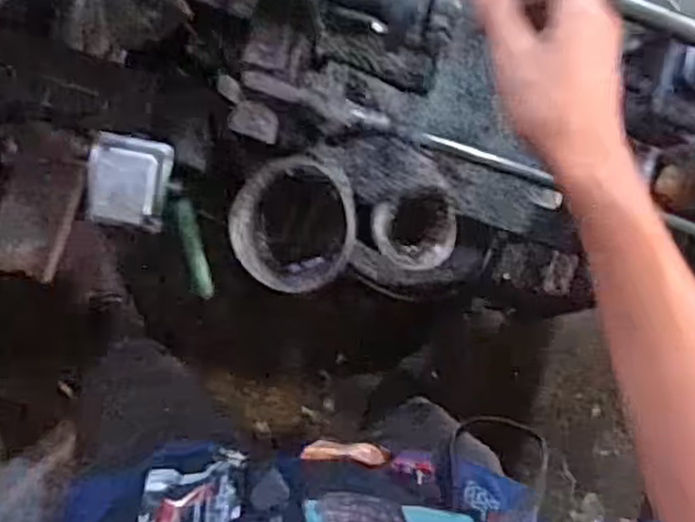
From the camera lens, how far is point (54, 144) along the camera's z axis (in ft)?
3.780

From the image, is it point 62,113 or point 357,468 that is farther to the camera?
point 62,113

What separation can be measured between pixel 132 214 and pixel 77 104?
465 millimetres

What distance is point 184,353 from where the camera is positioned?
1.373m

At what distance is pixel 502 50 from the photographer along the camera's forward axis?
1.189ft

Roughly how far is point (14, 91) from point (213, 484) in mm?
804

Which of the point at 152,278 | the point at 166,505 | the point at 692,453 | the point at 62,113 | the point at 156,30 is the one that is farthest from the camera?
the point at 152,278

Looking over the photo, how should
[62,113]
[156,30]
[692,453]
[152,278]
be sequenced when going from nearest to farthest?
[692,453]
[156,30]
[62,113]
[152,278]

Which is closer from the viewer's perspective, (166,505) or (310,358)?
(166,505)

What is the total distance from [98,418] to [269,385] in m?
0.298

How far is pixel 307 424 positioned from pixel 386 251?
0.768 meters

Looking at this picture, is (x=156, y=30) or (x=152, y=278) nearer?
(x=156, y=30)

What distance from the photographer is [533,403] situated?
4.429 feet

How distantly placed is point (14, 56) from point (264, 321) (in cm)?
60.6

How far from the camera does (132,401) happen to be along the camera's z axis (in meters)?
1.338

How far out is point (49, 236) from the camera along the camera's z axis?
1198mm

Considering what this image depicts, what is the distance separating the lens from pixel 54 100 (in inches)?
43.97

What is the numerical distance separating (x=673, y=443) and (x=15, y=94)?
1045mm

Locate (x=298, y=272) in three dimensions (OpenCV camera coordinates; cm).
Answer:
(-4.7, 1.1, 73.5)

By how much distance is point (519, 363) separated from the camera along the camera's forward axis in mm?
1360

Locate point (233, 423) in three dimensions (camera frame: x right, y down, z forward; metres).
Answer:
(-0.208, 0.300, 1.397)

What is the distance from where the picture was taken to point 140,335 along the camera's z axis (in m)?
1.348

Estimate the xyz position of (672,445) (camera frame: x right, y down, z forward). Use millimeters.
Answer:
(166, 94, 363)
